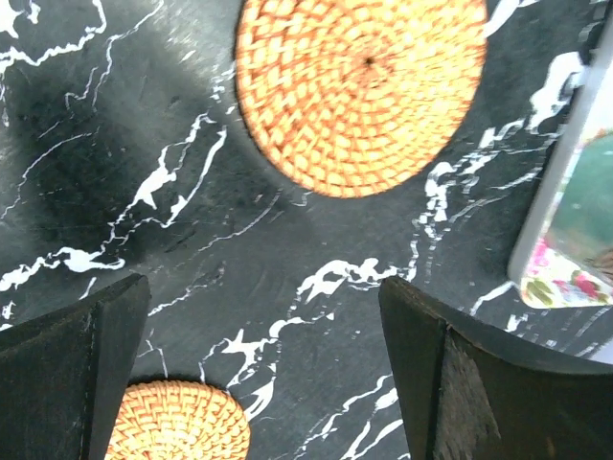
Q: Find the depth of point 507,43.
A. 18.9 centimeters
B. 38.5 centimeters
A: A
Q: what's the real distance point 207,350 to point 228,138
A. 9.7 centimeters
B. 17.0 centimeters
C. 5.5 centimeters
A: A
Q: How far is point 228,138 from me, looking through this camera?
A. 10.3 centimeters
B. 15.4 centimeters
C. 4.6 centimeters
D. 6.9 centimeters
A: B
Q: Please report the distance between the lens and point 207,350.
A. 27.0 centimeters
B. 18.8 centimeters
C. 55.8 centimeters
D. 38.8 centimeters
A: B
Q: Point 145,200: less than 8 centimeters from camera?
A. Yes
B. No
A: B
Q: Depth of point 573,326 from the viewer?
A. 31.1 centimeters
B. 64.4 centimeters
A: A
